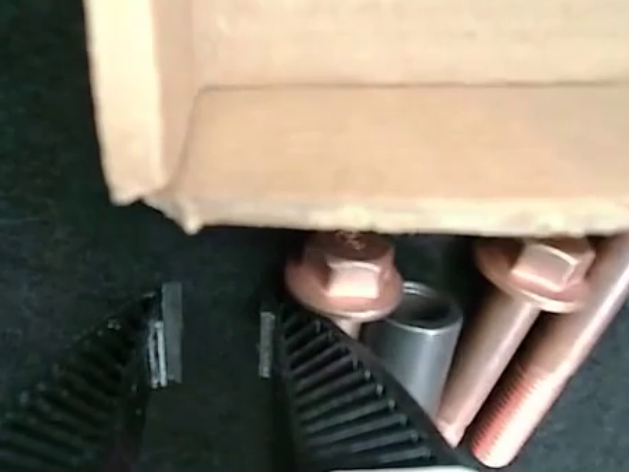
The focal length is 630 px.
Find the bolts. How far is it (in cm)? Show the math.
Pixel: (355, 274)
Endpoints: (284, 278), (402, 278)
Span in pixels = 402 − 284 = 118 px
Real span ≈ 2.1 cm
Depth = focal length × real span ÷ span in pixels = 630 × 2.1 ÷ 118 = 11.2 cm
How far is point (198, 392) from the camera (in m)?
0.146
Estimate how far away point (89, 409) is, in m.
0.096
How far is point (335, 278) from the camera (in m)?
0.108
